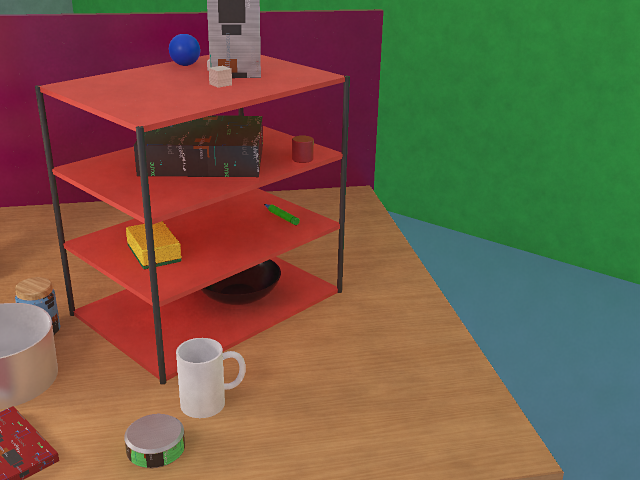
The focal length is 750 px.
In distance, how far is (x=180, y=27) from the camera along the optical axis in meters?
1.756

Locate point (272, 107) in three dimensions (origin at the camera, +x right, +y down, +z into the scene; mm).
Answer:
(-120, -334, 1885)

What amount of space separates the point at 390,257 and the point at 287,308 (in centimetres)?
32.2

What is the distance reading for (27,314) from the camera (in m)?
1.281

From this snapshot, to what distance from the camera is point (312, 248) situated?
169.1 cm

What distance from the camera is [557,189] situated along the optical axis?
3.052m

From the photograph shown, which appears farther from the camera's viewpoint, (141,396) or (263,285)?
(263,285)

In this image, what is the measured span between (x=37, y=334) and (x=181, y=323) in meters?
0.250

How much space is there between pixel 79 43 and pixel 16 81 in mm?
173

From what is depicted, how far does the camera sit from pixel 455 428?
1.153m

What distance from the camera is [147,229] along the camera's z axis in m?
1.110

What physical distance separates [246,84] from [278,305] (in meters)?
0.435

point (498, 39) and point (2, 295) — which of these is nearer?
point (2, 295)

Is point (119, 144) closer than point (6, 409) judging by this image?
No

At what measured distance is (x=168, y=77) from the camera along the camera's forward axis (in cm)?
129.4

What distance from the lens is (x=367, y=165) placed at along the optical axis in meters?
2.007

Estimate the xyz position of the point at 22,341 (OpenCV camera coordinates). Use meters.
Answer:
(-0.521, 0.178, 1.307)
